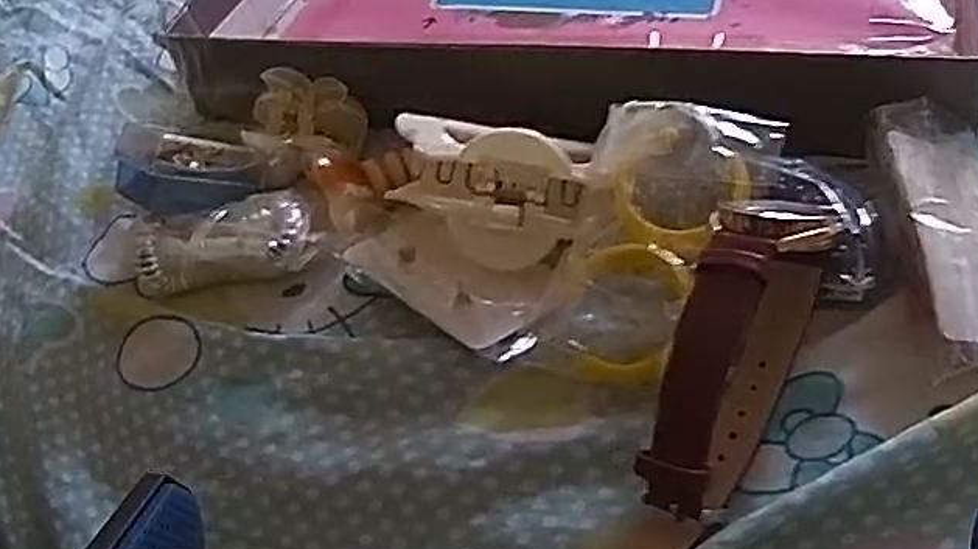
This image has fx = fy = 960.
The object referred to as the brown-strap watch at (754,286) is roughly 0.078 m long.
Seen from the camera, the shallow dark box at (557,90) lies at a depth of 0.312 m.
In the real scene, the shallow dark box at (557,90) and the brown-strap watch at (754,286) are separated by 0.124 m, point to point.
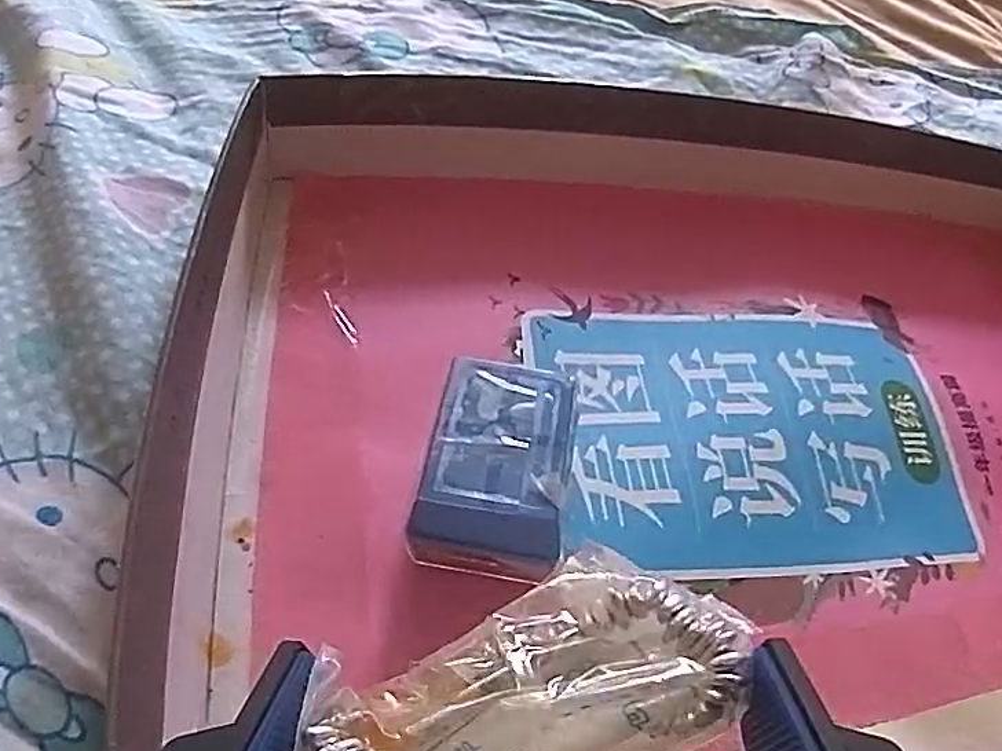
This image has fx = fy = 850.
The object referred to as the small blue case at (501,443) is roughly 0.046 m long.
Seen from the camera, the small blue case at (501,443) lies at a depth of 0.176 m.
